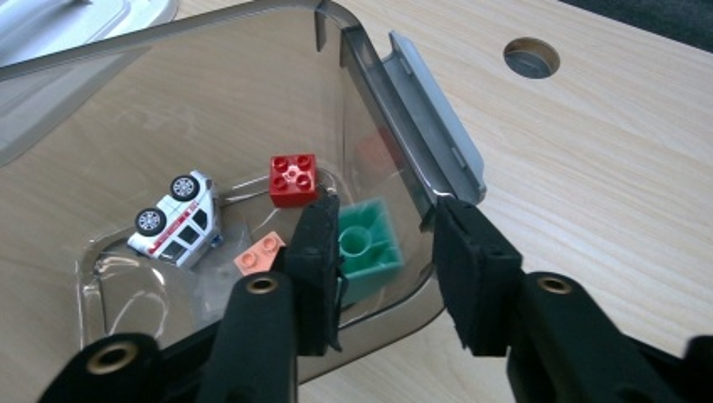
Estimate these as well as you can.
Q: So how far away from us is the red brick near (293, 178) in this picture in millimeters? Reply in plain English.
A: The depth at the red brick near (293, 178) is 255 mm.
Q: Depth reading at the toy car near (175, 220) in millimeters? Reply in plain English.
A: From where the picture was taken, the toy car near (175, 220) is about 222 mm away.
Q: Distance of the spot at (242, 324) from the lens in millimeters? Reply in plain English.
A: The distance from the camera to the spot at (242, 324) comes out to 60 mm.
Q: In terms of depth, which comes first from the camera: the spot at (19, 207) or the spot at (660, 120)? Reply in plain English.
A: Comparing the spot at (19, 207) with the spot at (660, 120), the nearer to the camera is the spot at (19, 207).
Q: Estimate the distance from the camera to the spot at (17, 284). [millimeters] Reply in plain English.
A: The depth at the spot at (17, 284) is 255 mm.
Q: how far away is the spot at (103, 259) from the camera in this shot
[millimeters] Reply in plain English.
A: The spot at (103, 259) is at a depth of 256 mm.
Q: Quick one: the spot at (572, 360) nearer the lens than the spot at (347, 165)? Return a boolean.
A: true
